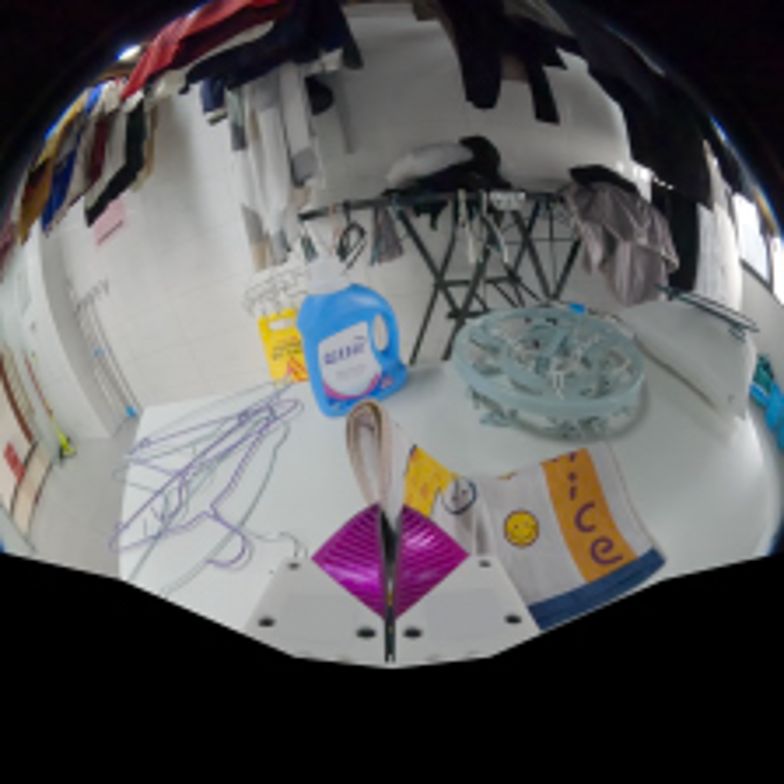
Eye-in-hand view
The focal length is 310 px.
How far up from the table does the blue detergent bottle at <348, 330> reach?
8.4 inches
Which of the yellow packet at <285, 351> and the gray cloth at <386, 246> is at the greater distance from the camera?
the yellow packet
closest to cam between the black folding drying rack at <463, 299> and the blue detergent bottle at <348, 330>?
the blue detergent bottle
